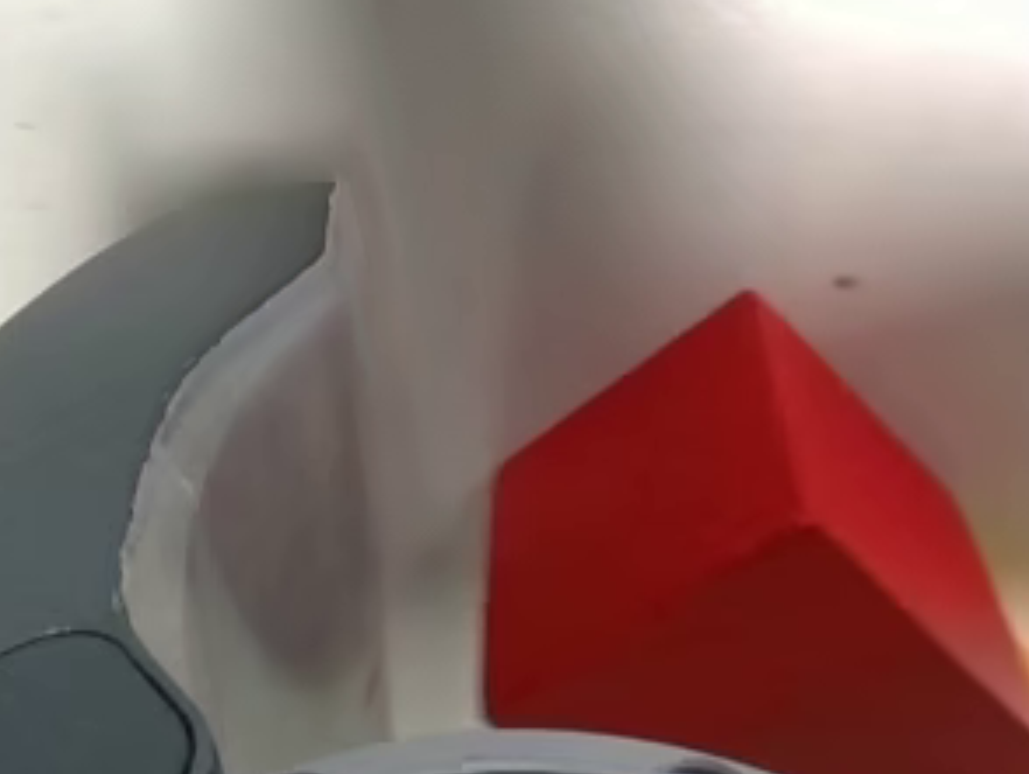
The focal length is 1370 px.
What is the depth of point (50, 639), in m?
0.08
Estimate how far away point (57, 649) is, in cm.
7.6
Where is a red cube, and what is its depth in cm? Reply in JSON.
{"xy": [736, 576], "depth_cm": 12.3}
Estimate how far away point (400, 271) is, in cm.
15.6
